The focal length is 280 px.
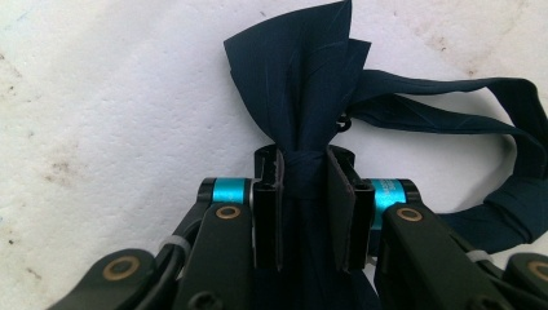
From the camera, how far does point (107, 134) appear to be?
4.55 inches

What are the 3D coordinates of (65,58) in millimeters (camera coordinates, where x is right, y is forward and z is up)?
(-88, 118, 41)

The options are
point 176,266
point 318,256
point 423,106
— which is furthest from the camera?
point 423,106

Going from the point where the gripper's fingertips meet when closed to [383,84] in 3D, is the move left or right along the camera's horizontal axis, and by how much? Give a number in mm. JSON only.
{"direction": "right", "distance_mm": 26}

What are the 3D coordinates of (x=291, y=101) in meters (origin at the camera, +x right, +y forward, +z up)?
(0.005, 0.088, 0.017)

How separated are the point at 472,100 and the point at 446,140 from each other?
2.0 cm

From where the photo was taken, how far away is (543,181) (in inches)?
3.58

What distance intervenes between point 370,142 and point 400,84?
0.094 feet

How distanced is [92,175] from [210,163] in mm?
49

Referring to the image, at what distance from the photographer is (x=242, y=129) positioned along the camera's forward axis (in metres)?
0.116

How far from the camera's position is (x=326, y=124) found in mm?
85

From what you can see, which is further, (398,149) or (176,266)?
(398,149)

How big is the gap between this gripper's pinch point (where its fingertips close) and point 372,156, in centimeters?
3.2

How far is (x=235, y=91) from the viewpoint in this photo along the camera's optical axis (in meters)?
0.117

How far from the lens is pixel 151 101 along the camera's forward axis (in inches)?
4.58

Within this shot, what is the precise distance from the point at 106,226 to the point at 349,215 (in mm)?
97

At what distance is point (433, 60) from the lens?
11.7 centimetres

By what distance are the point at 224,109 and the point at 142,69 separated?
3.9 cm

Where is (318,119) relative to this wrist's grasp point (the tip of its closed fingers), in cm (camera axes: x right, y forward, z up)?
(0.4, -2.9, 1.8)

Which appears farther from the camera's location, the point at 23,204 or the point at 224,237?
the point at 23,204

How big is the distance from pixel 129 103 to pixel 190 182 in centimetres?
4.2

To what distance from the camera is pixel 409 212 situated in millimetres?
71

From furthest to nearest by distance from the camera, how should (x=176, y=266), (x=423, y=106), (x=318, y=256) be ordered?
(x=423, y=106)
(x=318, y=256)
(x=176, y=266)

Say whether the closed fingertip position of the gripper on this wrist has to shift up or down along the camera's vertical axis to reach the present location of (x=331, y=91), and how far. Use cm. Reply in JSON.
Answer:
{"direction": "up", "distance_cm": 2.7}

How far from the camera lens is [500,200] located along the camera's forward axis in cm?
9.2

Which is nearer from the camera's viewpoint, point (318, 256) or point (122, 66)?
point (318, 256)

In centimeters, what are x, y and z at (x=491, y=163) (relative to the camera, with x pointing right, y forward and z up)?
(9.0, 11.5, -0.3)
